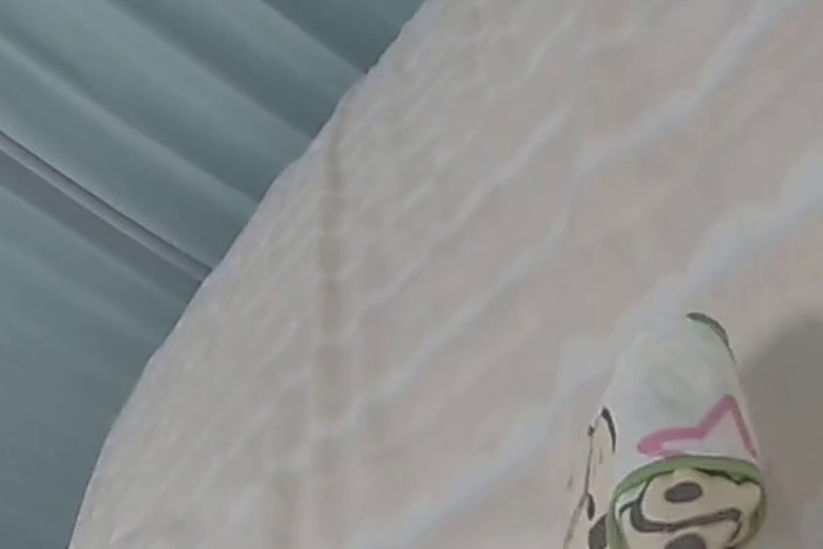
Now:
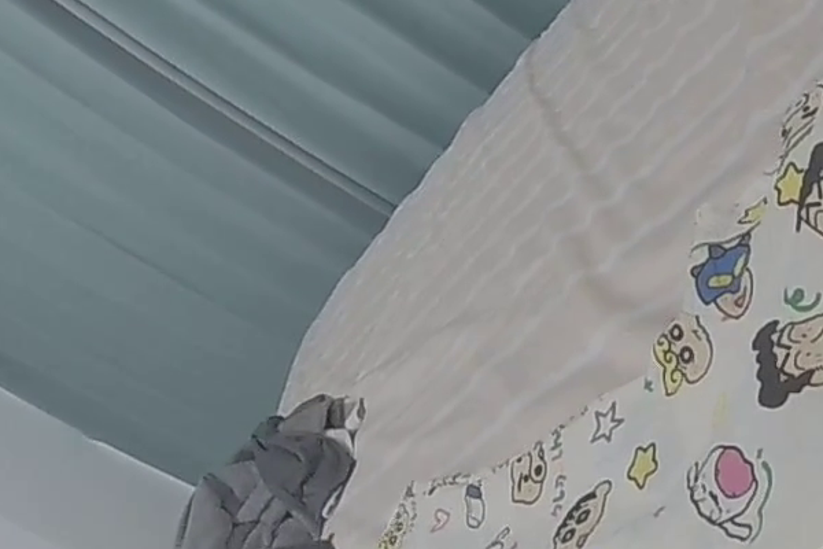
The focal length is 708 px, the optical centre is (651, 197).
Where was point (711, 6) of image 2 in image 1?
[539, 55]
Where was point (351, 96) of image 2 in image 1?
[162, 139]
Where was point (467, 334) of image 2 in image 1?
out of view
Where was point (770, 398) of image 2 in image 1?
out of view
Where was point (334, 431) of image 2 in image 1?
out of view
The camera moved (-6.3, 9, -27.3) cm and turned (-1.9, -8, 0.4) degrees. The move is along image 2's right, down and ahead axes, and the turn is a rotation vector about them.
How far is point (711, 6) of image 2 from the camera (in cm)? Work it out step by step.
Match in image 1: (539, 55)
Lens distortion: small
Without the rotation = (539, 55) rotated by (1.9, 8, -0.4) degrees = (637, 33)
Shift in x = 637 - 711 = -74 px
Pixels from centre = 637 - 651 = -14 px
Depth = (focal length · move right - pixels from centre · move ahead) / shift = (708 · (-6.3) - (-14) · (-27.3)) / (-74) = (-4460.4 - 382.2) / (-74) = -4842.6 / (-74) = 65.4 cm
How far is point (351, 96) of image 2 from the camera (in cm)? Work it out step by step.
Match in image 1: (162, 139)
Lens distortion: too large to triangulate
Estimated depth ≈ 159.7 cm
